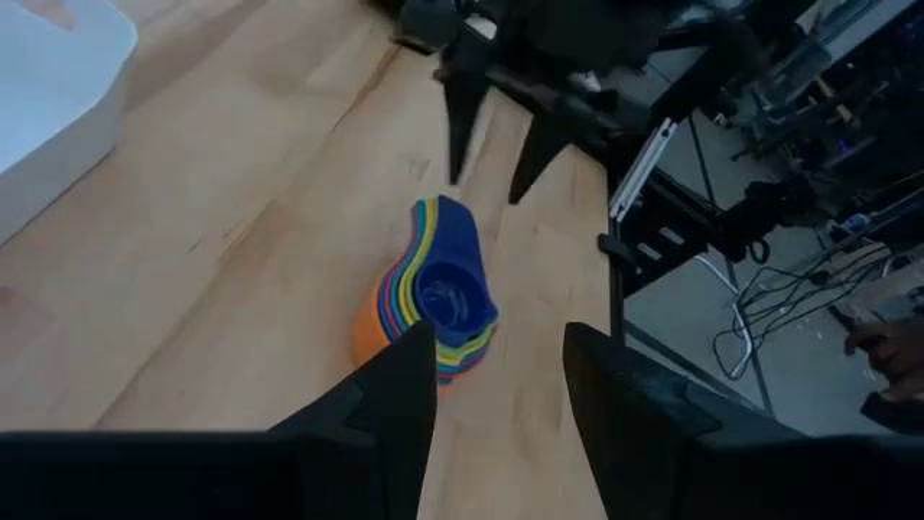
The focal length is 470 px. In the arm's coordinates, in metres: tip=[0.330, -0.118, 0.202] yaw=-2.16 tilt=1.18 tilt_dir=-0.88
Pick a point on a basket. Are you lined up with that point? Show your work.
Basket: at (44, 101)
Where the gripper would land if lowered vertically: below the image
Error right in the image ≈ -0.192 m
Error up in the image ≈ 0.201 m
Image right, in the arm's axes = (cos(yaw), sin(yaw)) = (cos(-2.16), sin(-2.16)) = (-0.556, -0.831)
Image up, in the arm's axes = (-sin(yaw), cos(yaw)) = (0.831, -0.556)
Move = error right * image right + error up * image up = -0.192 * (-0.556, -0.831) + 0.201 * (0.831, -0.556) = (0.274, 0.048) m
Goal = tip + move = (0.330, -0.118) + (0.274, 0.048) = (0.604, -0.070) m
Distance to move = sqrt(0.274^2 + 0.048^2) = 0.278 m
Lined up (within 0.02 m)? 0.278 >= 0.02, so no
